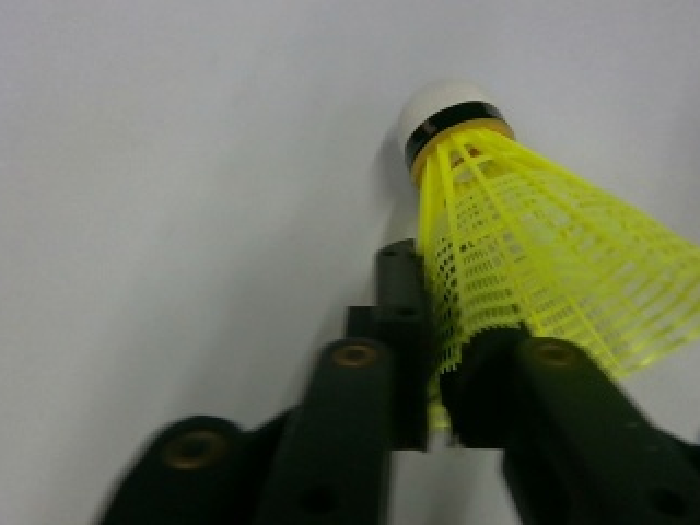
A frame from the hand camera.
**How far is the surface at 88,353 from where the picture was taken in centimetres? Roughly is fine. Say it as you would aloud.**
Thirteen centimetres.

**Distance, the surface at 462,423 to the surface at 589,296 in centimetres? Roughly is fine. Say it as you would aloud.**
Three centimetres.

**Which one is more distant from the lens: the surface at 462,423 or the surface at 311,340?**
The surface at 311,340.

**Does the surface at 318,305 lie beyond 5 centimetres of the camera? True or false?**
True.

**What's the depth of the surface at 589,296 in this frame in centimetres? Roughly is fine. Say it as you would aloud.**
Eight centimetres.

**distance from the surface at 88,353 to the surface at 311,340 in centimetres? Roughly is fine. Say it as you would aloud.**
Six centimetres.

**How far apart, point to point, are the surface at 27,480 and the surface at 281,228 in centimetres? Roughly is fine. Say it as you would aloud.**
Nine centimetres.

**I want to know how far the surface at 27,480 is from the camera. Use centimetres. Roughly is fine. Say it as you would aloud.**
Thirteen centimetres.

